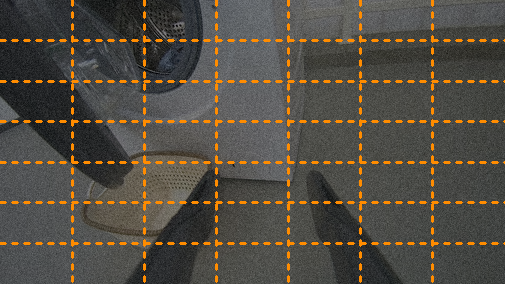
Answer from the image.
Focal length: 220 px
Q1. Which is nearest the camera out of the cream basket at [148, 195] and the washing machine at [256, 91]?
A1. The washing machine is closer to the camera.

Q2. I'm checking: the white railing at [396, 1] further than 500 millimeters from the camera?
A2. yes

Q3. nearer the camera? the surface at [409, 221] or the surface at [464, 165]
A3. The surface at [409, 221] sits closer.

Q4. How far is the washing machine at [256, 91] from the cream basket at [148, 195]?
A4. I'd say 450 millimeters.

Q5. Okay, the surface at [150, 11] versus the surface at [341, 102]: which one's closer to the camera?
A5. Going with the surface at [150, 11].

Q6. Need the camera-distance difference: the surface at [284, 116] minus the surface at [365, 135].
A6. Estimated -217 millimeters.

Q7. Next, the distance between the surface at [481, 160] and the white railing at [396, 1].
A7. Just about 698 millimeters.

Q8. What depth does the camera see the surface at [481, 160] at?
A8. The surface at [481, 160] sits about 479 millimeters away.

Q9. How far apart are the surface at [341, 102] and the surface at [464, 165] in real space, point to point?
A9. Approximately 406 millimeters.

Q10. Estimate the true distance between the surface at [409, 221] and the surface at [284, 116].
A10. Somewhere around 315 millimeters.

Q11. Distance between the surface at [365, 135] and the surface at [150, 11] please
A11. Straight line: 718 millimeters.

